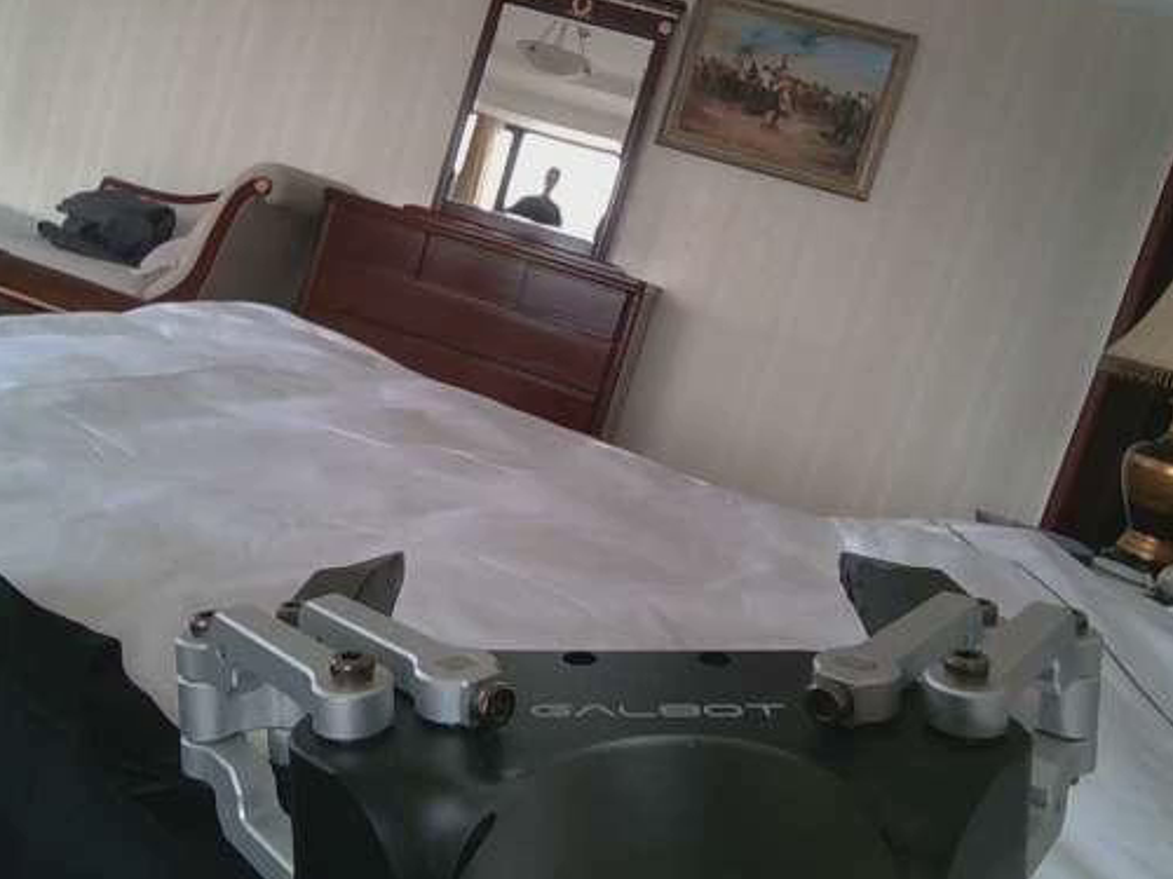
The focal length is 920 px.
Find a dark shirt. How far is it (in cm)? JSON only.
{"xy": [536, 207], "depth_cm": 351.5}
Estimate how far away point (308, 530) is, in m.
0.736
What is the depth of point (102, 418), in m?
0.842
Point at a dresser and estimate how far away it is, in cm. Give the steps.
Pixel: (526, 324)
Edge pixels: (315, 258), (634, 360)
Span in pixels = sqrt((634 - 315)^2 + (360 - 258)^2) = 335 px
Real span: about 116.4 cm
Distance = focal length * real span / span in pixels = 920 * 116.4 / 335 = 319.7 cm
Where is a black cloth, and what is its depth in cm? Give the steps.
Pixel: (118, 226)
Edge pixels: (61, 211), (170, 238)
Span in pixels = sqrt((170 - 61)^2 + (238 - 211)^2) = 112 px
Real span: about 39.0 cm
Distance = focal length * real span / span in pixels = 920 * 39.0 / 112 = 320.4 cm
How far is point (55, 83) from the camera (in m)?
3.876
